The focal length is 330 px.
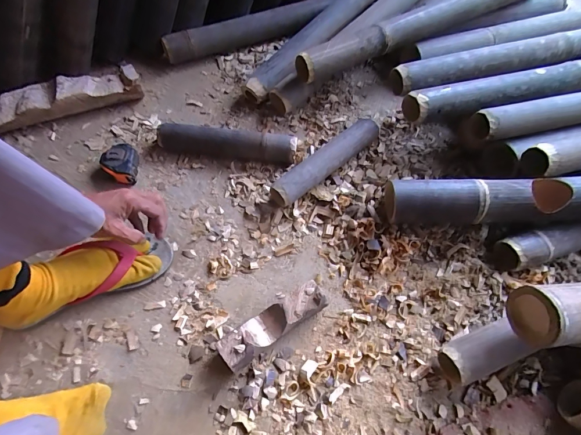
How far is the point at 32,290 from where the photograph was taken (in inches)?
15.80

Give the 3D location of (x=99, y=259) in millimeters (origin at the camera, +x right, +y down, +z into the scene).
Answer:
(-269, 59, 471)

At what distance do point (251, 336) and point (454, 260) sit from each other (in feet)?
1.084

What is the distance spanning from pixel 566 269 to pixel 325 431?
0.442 metres

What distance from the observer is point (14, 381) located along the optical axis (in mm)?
438

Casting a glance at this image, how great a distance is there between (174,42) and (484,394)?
824mm

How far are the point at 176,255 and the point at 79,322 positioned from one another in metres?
0.158

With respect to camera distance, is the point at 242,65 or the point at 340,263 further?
the point at 242,65

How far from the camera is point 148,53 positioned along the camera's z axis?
73.0 centimetres

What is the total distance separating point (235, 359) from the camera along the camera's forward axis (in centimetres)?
43.1

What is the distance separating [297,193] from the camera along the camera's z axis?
55.4cm

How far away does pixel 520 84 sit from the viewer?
558mm

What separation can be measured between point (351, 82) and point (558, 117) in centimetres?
36.9

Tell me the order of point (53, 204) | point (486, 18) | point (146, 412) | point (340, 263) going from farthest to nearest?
point (486, 18) → point (340, 263) → point (146, 412) → point (53, 204)

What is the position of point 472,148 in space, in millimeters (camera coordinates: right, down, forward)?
(328, -125, 600)

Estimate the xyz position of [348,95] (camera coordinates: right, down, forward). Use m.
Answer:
(0.123, -0.256, 0.702)

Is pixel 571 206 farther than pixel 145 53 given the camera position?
No

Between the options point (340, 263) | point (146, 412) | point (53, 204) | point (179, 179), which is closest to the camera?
point (53, 204)

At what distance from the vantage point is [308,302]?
47.8cm

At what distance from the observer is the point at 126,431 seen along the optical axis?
42.2 cm

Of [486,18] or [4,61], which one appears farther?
[486,18]

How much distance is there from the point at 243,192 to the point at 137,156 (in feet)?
0.651

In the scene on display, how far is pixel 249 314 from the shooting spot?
49.5 cm
